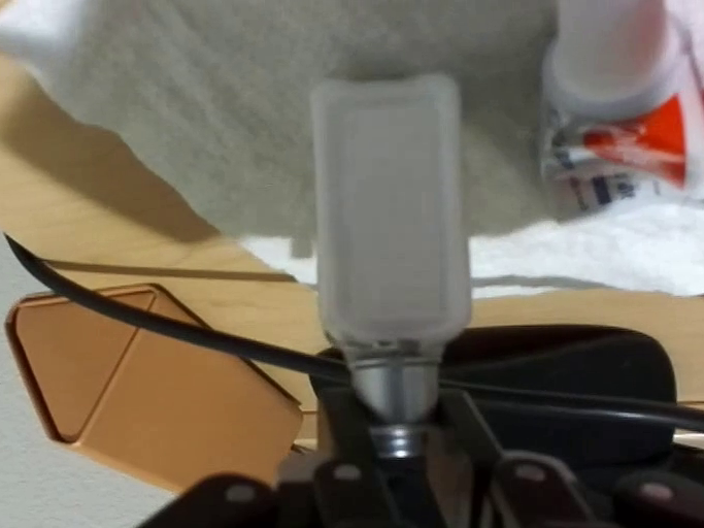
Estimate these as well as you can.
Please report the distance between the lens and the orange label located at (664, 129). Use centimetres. The orange label located at (664, 129) sits about 14.6 cm away.
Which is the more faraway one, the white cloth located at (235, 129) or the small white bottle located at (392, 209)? The white cloth is further away.
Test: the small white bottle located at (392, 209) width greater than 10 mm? yes
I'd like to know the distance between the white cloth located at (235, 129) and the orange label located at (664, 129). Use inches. Roughly 3.7 in.
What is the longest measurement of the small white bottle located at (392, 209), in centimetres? It measures roughly 7.9 cm.
